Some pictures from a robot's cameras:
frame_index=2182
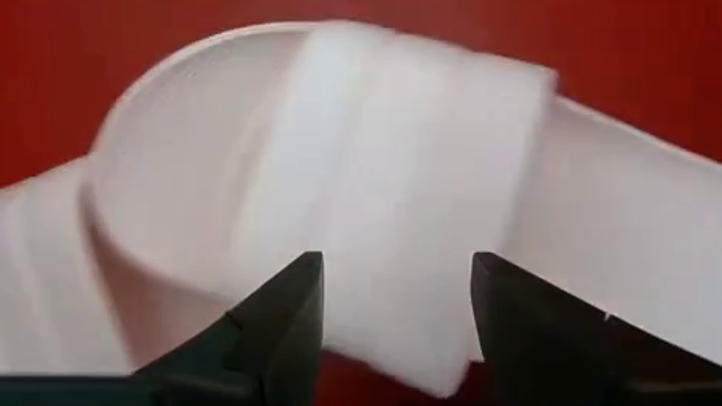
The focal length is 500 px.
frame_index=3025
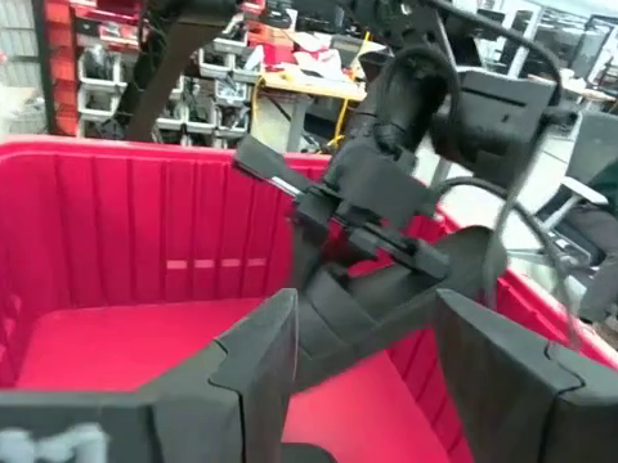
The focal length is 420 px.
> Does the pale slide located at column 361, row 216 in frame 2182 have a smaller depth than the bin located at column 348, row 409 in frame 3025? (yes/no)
Yes.
